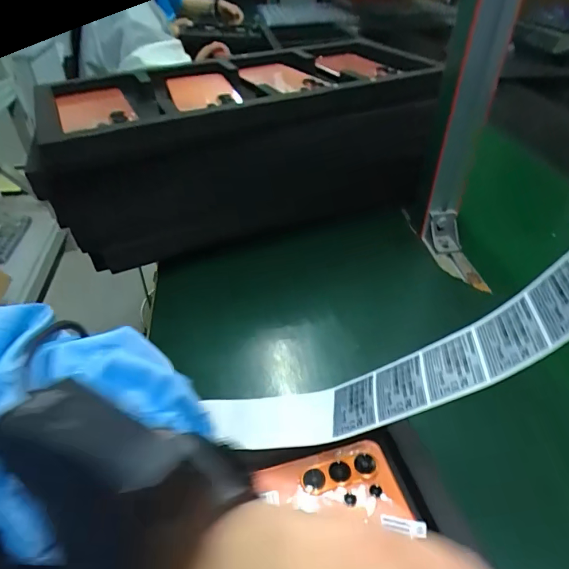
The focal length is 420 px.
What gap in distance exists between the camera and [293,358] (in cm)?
65.7

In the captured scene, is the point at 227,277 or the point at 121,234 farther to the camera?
the point at 227,277

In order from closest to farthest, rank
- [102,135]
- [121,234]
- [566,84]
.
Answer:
[102,135] → [121,234] → [566,84]

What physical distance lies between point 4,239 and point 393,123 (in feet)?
5.009

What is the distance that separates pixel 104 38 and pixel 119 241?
0.556 m

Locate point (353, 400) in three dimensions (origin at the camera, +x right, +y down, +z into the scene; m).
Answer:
(0.048, 0.081, 0.295)

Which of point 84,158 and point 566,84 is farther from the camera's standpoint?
point 566,84

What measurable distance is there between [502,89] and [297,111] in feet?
2.656

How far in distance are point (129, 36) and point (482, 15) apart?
624 millimetres

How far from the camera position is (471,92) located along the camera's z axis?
0.449 m

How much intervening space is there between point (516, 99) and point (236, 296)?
35.86 inches

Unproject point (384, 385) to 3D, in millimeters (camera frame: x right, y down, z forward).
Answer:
(67, 68, 283)

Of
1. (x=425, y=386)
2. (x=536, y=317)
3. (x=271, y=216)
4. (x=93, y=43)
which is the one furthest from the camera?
(x=93, y=43)

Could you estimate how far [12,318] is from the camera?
23.9 centimetres

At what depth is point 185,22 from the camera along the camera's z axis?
45.21 inches

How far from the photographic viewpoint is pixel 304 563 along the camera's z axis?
0.124 metres

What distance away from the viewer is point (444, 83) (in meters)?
0.493

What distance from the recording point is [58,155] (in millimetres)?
391

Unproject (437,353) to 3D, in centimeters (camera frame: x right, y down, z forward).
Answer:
(9.9, 4.4, 27.0)

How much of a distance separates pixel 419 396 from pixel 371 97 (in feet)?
1.202

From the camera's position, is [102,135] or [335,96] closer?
[102,135]

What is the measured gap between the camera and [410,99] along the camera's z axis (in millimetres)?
505

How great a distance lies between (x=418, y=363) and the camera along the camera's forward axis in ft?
0.901
